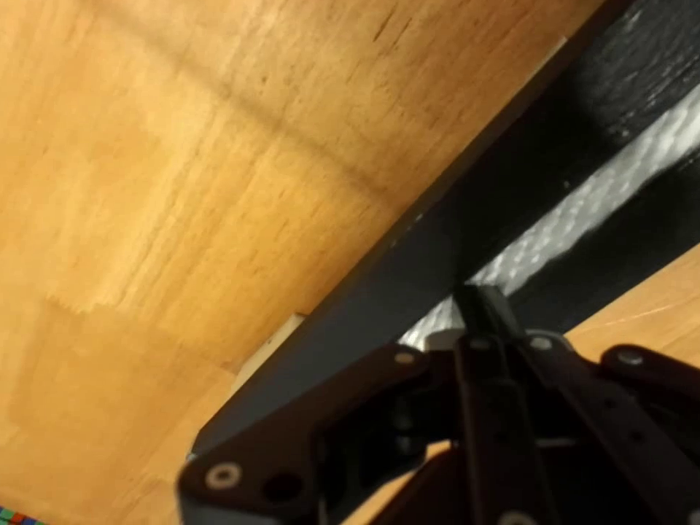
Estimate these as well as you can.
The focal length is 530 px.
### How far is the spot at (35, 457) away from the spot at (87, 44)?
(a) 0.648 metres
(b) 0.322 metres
(b)

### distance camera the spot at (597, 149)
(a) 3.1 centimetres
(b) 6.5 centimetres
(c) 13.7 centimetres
(c)

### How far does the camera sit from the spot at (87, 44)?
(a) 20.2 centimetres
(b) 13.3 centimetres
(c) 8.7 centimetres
(a)

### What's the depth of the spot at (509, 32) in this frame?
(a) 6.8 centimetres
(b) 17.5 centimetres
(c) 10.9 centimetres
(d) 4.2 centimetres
(b)

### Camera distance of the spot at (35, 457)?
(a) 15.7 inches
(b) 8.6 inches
(a)

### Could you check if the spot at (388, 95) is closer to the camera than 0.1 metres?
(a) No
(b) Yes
(a)

